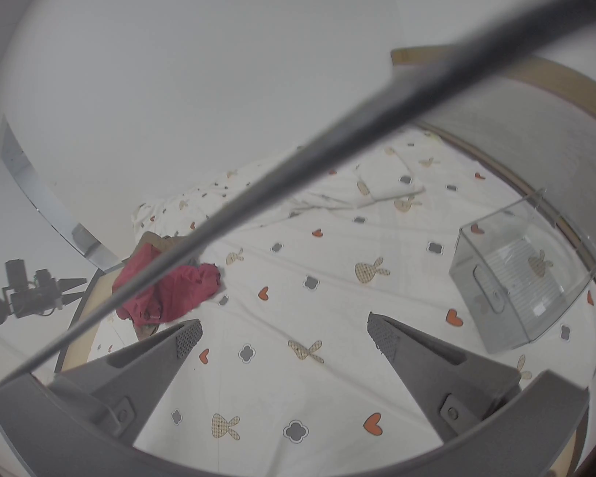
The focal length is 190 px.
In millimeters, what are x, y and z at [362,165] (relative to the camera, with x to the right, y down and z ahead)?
(249, -274, 670)

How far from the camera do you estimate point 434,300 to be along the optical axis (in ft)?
1.162

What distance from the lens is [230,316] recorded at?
505 millimetres

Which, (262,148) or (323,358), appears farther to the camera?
(262,148)

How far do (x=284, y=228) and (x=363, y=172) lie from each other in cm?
34.9

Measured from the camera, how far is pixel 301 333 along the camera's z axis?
416 millimetres

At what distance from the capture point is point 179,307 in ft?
1.873

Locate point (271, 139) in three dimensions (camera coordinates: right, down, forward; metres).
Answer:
(-0.151, -0.583, 1.027)

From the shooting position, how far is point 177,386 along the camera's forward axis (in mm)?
391

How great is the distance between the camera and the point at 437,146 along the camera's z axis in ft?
2.252

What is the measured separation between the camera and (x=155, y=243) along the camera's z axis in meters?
0.661

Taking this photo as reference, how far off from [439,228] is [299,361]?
48.8 cm

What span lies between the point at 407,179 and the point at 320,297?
447 mm

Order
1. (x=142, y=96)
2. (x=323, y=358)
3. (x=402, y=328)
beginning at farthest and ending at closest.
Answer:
(x=142, y=96), (x=323, y=358), (x=402, y=328)

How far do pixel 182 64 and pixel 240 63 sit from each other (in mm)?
323

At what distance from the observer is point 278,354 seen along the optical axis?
1.300 ft

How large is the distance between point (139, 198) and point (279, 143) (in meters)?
1.167

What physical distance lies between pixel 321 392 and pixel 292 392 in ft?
0.201

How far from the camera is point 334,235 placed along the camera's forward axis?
0.576m

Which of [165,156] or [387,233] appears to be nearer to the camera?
[387,233]

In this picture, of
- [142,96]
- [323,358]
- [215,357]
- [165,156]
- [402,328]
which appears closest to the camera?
[402,328]

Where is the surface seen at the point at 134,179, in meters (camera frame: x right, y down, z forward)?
(-1.193, -0.416, 1.054)
